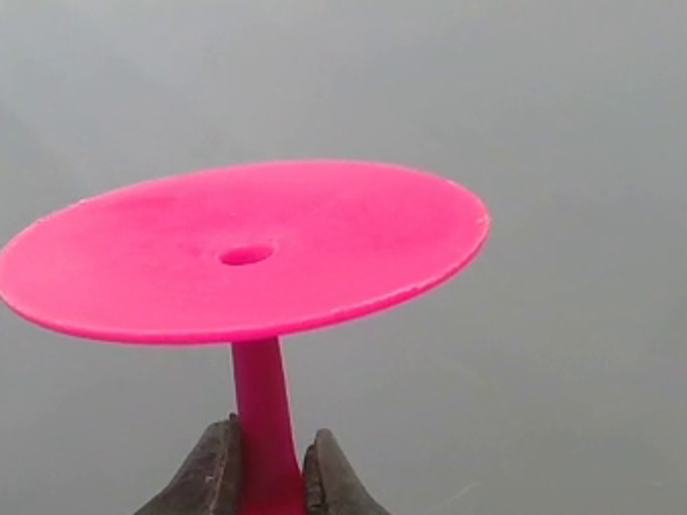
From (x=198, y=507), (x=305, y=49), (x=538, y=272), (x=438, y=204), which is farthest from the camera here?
(x=538, y=272)

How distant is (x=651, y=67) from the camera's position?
27.53 inches

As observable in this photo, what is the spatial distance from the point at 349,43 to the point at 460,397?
0.328 m

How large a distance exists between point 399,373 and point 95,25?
396 mm

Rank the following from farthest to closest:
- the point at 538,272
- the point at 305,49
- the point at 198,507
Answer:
the point at 538,272, the point at 305,49, the point at 198,507

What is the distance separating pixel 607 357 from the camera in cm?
74.3

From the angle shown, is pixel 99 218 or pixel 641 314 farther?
pixel 641 314

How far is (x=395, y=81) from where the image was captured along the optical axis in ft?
2.225

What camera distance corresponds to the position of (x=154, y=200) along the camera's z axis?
144 mm

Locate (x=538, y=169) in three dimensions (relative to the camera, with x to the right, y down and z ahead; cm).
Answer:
(16.6, -7.3, 70.4)

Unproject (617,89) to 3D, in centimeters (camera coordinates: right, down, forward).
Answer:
(22.9, -13.9, 69.9)

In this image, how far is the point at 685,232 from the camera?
2.393 ft

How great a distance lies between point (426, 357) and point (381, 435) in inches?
3.39

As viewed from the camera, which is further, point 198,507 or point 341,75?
point 341,75

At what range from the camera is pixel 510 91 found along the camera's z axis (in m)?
0.689

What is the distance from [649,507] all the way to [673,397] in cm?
11.7

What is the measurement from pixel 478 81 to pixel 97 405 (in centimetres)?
44.2

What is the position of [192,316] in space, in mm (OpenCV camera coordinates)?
(-21, 8, 107)

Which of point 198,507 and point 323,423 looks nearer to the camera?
point 198,507

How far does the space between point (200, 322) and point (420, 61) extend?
60.2 centimetres

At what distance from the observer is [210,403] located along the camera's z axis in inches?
28.25

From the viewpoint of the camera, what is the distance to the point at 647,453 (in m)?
0.767

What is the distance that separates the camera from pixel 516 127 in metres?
0.696
